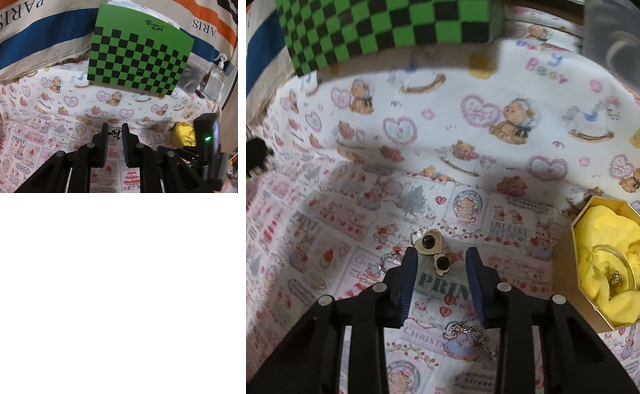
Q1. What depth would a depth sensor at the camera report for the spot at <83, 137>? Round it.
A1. 22 centimeters

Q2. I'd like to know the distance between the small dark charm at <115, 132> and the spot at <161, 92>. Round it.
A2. 12 centimeters

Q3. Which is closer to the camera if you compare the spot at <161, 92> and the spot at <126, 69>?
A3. the spot at <126, 69>

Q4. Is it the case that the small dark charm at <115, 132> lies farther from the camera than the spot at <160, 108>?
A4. no

